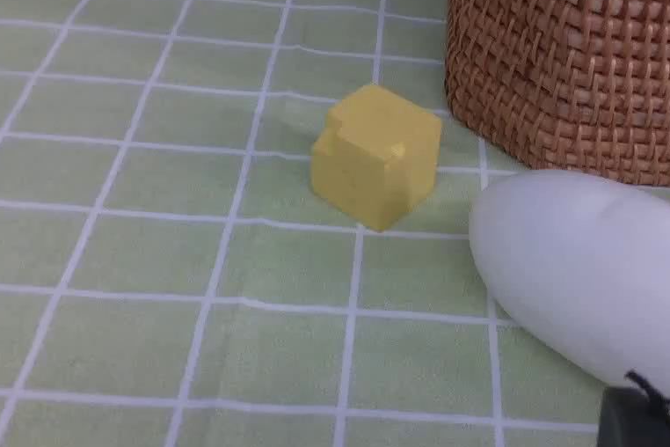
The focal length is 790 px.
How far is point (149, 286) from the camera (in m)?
0.26
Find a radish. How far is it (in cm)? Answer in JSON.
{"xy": [644, 289], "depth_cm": 21.5}
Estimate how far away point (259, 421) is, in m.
0.23
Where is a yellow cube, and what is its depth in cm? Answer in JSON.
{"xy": [375, 152], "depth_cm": 26.6}
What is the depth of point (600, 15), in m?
0.27
